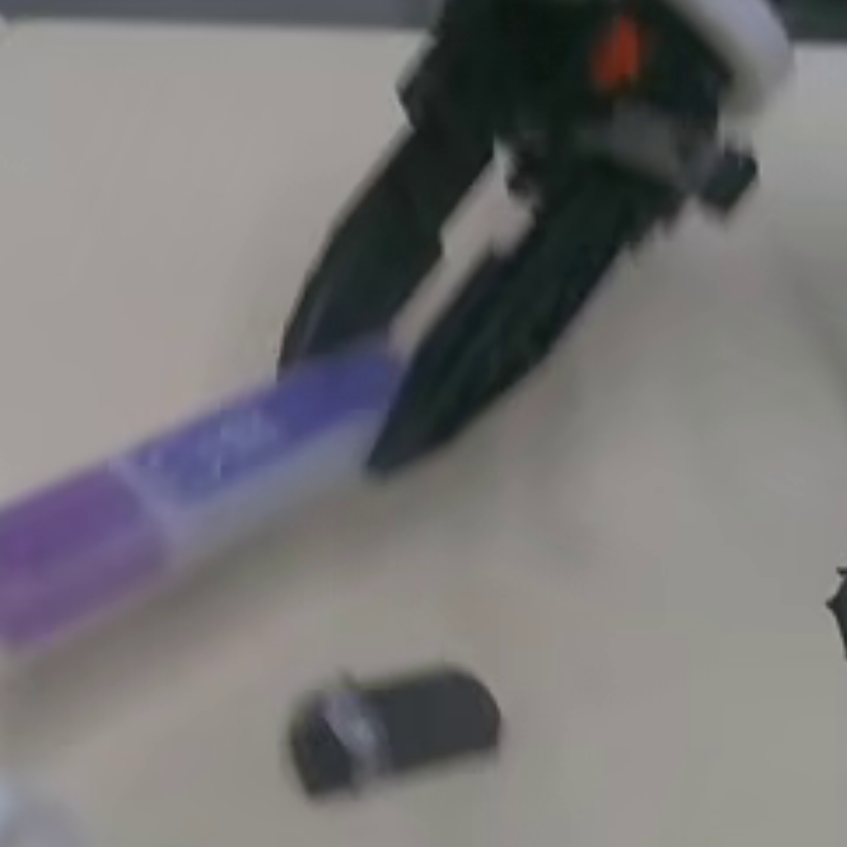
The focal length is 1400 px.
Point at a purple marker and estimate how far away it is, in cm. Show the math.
Location: (71, 551)
Edges: (159, 440), (210, 551)
Span in the image = √((210 - 159)² + (551 - 440)²) = 122 px
Actual span ≈ 2.6 cm
Depth = focal length · actual span / span in the image = 1400 · 2.6 / 122 = 29.8 cm
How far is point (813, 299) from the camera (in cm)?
38.2
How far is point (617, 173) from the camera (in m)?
0.288
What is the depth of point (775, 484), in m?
0.324
